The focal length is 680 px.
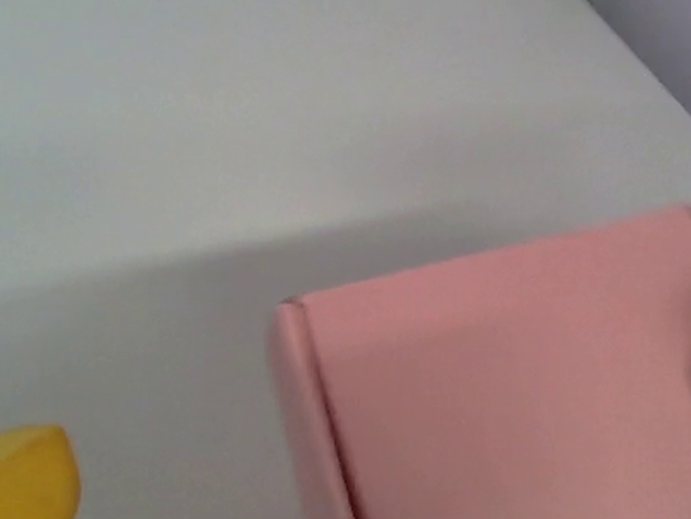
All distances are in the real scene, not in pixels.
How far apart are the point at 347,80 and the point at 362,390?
1.070ft

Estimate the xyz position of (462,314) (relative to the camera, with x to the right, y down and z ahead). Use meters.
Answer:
(0.034, 0.016, 0.194)

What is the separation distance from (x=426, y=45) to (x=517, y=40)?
0.123 meters

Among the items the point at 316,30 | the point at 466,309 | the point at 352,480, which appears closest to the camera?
the point at 352,480

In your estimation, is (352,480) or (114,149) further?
(114,149)

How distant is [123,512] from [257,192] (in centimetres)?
17.4

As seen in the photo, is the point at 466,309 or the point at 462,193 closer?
the point at 466,309

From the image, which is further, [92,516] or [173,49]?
[173,49]

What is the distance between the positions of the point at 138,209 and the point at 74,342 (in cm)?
7.7

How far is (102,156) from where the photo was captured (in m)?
0.347

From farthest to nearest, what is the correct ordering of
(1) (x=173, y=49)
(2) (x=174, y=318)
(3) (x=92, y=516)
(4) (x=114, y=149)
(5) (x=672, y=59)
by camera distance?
(5) (x=672, y=59) > (1) (x=173, y=49) > (4) (x=114, y=149) > (2) (x=174, y=318) > (3) (x=92, y=516)

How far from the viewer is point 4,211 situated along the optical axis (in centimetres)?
30.9

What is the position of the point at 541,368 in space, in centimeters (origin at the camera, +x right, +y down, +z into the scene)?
(5.7, 3.1, 19.2)

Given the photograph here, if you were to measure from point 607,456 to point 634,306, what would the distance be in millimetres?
50

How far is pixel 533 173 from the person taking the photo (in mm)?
485

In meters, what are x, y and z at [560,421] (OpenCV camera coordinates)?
(0.060, 0.045, 0.186)

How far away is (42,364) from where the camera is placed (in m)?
0.276

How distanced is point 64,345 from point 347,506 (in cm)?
16.4

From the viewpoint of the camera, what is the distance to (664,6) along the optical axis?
0.732 metres

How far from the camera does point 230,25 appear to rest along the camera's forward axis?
0.451m

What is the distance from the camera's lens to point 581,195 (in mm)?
493

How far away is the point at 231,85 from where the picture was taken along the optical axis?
1.365 feet

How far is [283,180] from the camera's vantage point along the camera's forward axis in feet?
1.262
